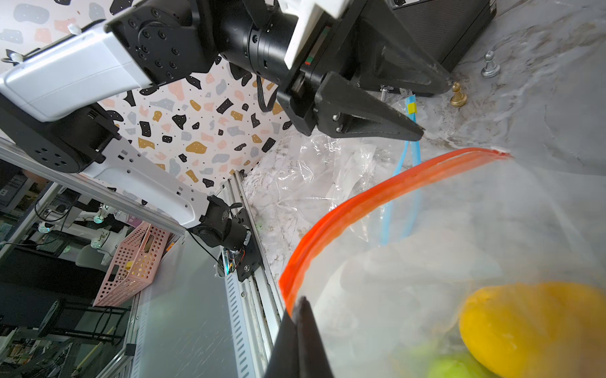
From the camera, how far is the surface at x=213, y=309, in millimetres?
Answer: 524
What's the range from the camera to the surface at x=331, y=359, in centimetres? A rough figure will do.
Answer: 29
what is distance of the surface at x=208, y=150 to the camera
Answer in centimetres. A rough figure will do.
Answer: 75
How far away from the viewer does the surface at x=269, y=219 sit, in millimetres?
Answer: 565
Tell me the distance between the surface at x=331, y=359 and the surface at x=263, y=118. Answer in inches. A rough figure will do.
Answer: 26
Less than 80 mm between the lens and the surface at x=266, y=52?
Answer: nope
